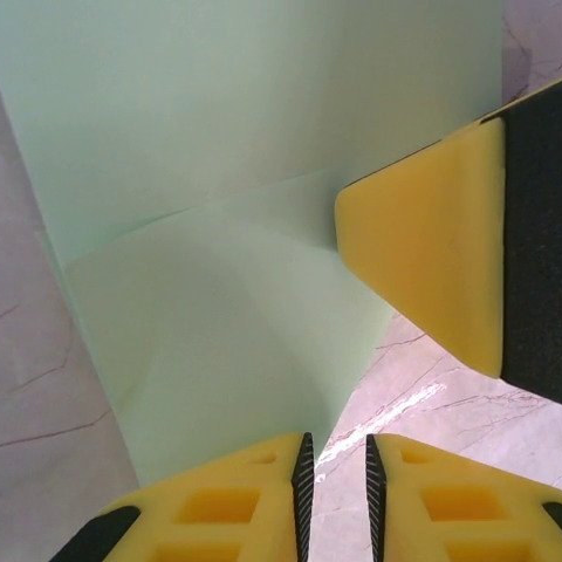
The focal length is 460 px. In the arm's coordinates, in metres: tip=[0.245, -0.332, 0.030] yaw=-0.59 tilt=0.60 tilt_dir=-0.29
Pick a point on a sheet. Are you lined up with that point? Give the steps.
Sheet: at (237, 117)
Spot straight below the gripper: (307, 426)
Error right in the picture ~ -0.012 m
Error up in the picture ~ 0.065 m
Picture right, in the arm's axes = (cos(yaw), sin(yaw)) = (cos(-0.59), sin(-0.59)) = (0.831, -0.556)
Picture up, in the arm's axes = (-sin(yaw), cos(yaw)) = (0.556, 0.831)
Move = error right * picture right + error up * picture up = -0.012 * (0.831, -0.556) + 0.065 * (0.556, 0.831) = (0.026, 0.061) m
New position = tip + move = (0.245, -0.332) + (0.026, 0.061) = (0.271, -0.271) m
Distance to move = sqrt(0.026**2 + 0.061**2) = 0.066 m
Lined up (within 0.02 m)? 0.066 >= 0.02, so no
